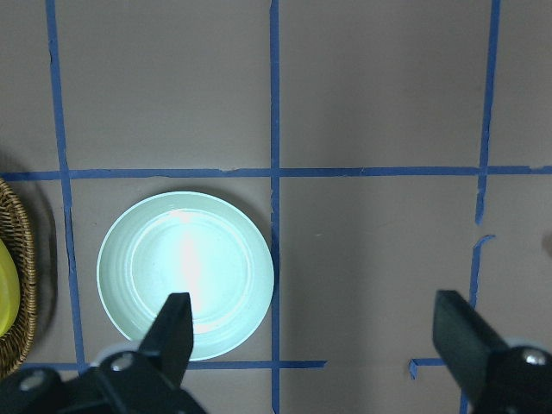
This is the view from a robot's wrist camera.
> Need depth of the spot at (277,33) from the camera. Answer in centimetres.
The depth is 43.7 cm.
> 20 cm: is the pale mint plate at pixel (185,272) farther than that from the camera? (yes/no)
yes
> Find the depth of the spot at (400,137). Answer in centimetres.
Roughly 45.6 cm.
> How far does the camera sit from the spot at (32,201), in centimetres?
I'd estimate 46.0 cm.
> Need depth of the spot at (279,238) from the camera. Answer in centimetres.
47.1 cm.
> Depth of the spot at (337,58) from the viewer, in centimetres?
Approximately 44.2 cm.
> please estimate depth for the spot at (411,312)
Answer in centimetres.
It's roughly 48.7 cm from the lens.
